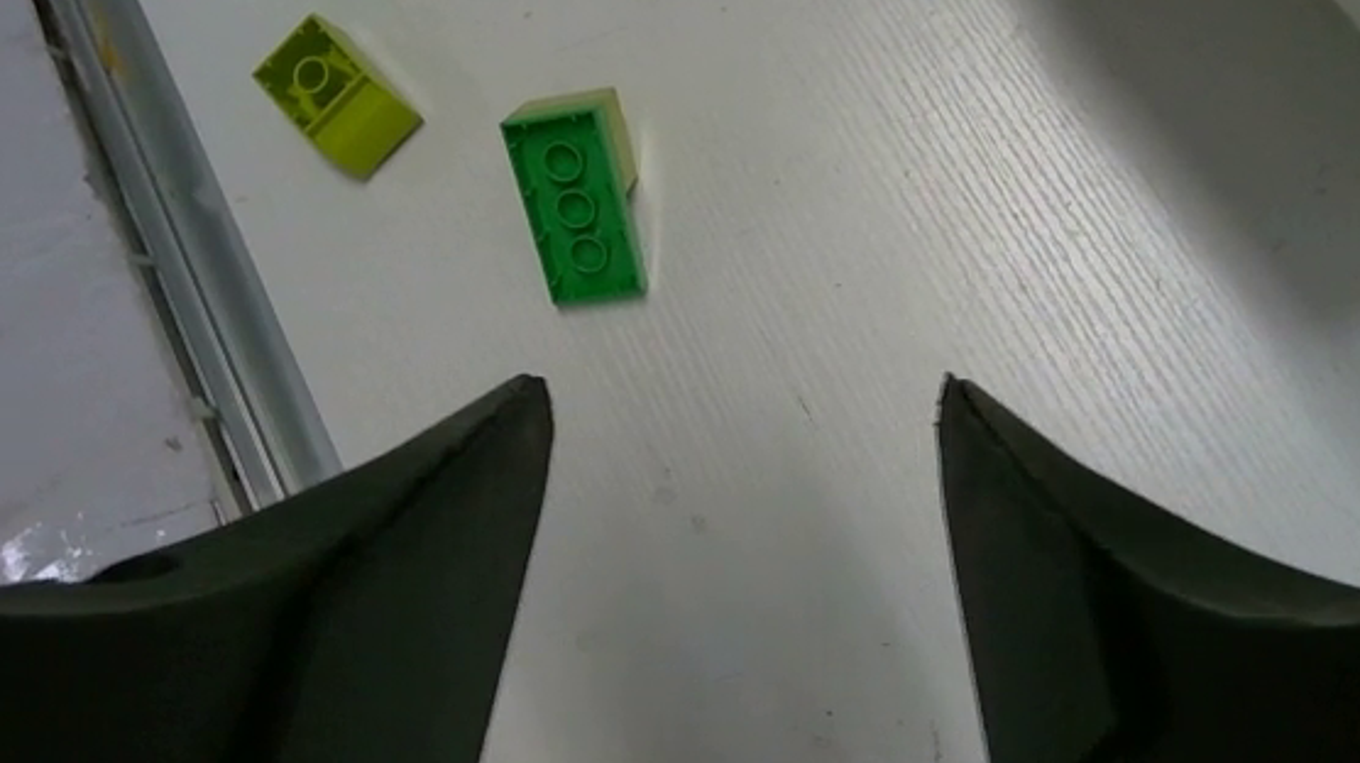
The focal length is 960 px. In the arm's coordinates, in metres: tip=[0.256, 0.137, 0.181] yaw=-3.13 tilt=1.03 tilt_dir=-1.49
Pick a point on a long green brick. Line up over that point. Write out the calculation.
Long green brick: pixel (568, 145)
Going straight down, the gripper lands at: (826, 414)
Error right in the image ~ -0.077 m
Error up in the image ~ 0.083 m
Image right, in the arm's axes = (cos(yaw), sin(yaw)) = (cos(-3.13), sin(-3.13)) = (-1.000, -0.012)
Image up, in the arm's axes = (-sin(yaw), cos(yaw)) = (0.012, -1.000)
Move = error right * image right + error up * image up = -0.077 * (-1.000, -0.012) + 0.083 * (0.012, -1.000) = (0.078, -0.082) m
Goal = tip + move = (0.256, 0.137) + (0.078, -0.082) = (0.334, 0.055) m
Length of the move = sqrt(0.078**2 + (-0.082)**2) = 0.113 m
Lined up before the move (within 0.02 m)? 0.113 >= 0.02, so no
